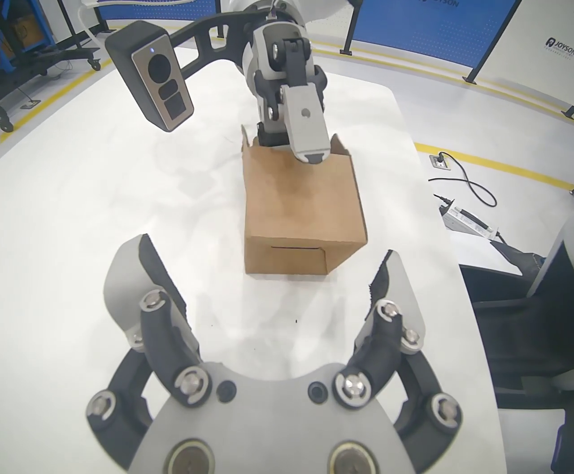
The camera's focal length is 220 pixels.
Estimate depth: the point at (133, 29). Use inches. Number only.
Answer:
4.9
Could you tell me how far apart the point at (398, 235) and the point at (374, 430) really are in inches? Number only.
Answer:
9.5
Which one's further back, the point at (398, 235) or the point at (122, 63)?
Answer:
point at (398, 235)
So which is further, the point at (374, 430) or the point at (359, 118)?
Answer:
point at (359, 118)
